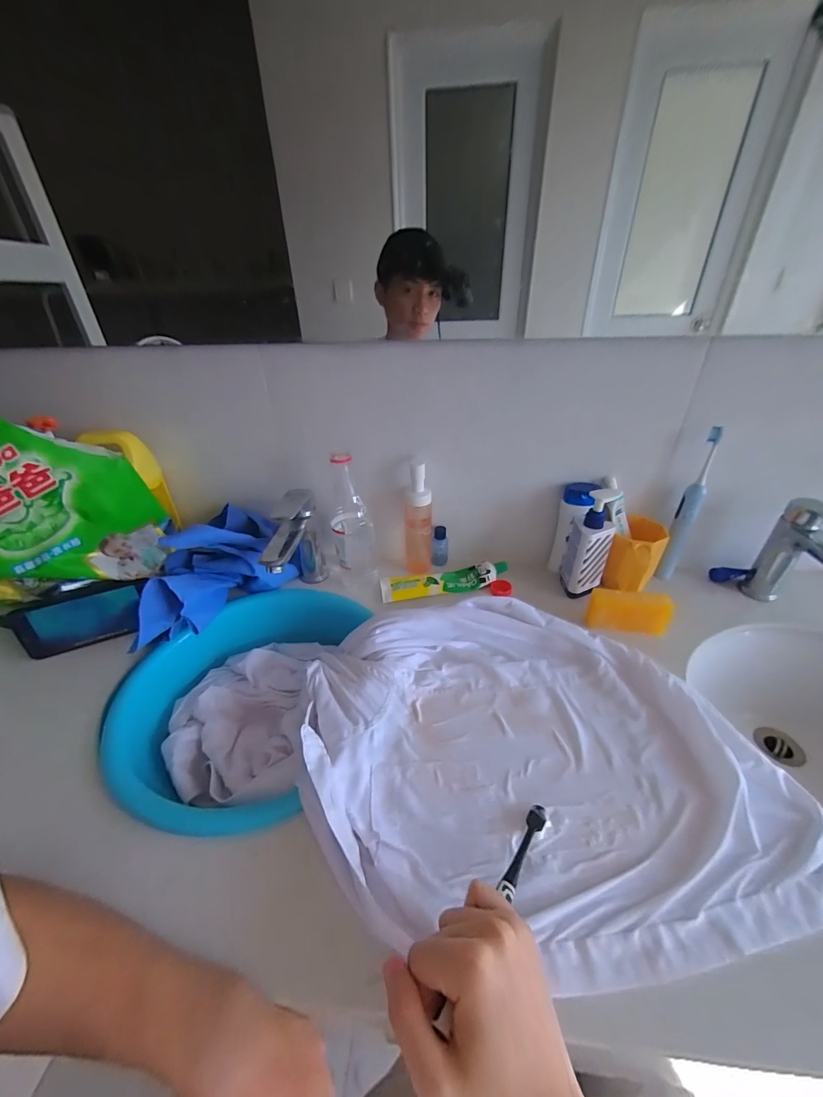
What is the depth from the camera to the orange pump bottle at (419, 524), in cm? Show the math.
Opposite edges: (418, 460), (418, 575)
Actual size parallel to the image plane ≈ 19.1 cm
Size in pixels = 575 - 460 = 115 px
Focal length ≈ 390 px
Distance = focal length * actual size / size in pixels = 390 * 19.1 / 115 = 64.8 cm
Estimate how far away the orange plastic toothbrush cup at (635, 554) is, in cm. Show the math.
Opposite edges: (650, 518), (620, 592)
Actual size parallel to the image plane ≈ 12.1 cm
Size in pixels = sqrt((650 - 620)^2 + (592 - 518)^2) = 80 px
Distance = focal length * actual size / size in pixels = 390 * 12.1 / 80 = 59.0 cm
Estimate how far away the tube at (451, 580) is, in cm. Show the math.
Opposite edges: (380, 591), (506, 570)
Actual size parallel to the image plane ≈ 20.9 cm
Size in pixels = sqrt((506 - 380)^2 + (591 - 570)^2) = 128 px
Distance = focal length * actual size / size in pixels = 390 * 20.9 / 128 = 63.7 cm
